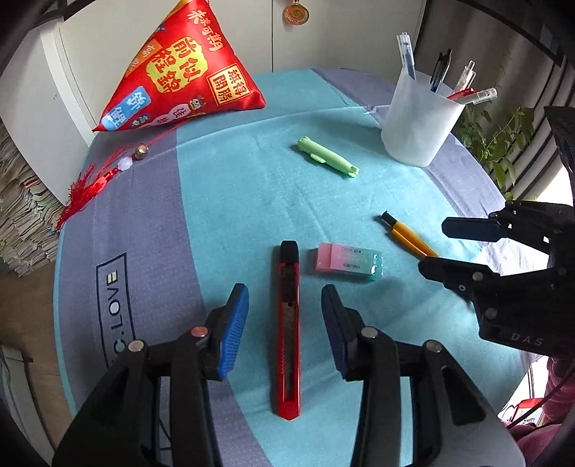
Which of the spot at (x=222, y=340) and the red utility knife at (x=289, y=323) is at the front, depth-wise?
the spot at (x=222, y=340)
Using depth, how far is the red triangular cushion at (x=182, y=72) from the red utility knife at (x=289, y=323)?
about 25.0 cm
Does the frosted pen cup at (x=419, y=118) fall at a range of less than 7 cm from the camera? (Y/N)
N
When you look at this picture and think about how far things are from the camera, which would you say is nearer, the spot at (x=321, y=74) or the red triangular cushion at (x=182, y=72)?
the red triangular cushion at (x=182, y=72)
In three-dimensional space, how far apart are the frosted pen cup at (x=419, y=118) and the spot at (x=451, y=201)?
about 9.5 cm
Quick one: the spot at (x=240, y=242) nearer the lens than the spot at (x=443, y=264)? (Y/N)
N
